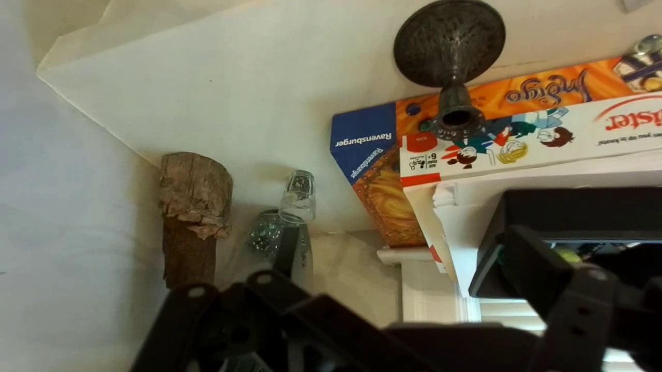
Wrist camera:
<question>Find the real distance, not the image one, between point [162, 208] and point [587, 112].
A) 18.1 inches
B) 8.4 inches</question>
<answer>A</answer>
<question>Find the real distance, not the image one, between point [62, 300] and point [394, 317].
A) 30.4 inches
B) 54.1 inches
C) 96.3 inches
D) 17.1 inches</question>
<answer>D</answer>
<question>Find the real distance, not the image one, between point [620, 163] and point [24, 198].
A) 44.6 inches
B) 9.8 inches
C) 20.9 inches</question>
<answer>C</answer>
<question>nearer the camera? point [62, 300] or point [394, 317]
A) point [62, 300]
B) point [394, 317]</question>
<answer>A</answer>
